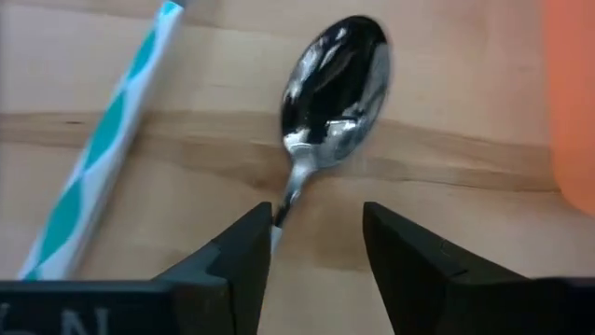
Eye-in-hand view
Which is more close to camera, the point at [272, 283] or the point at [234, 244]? The point at [234, 244]
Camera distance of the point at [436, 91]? Approx. 12.0cm
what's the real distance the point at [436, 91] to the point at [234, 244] Approx. 9.8cm
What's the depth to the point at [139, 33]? Approx. 12.2cm
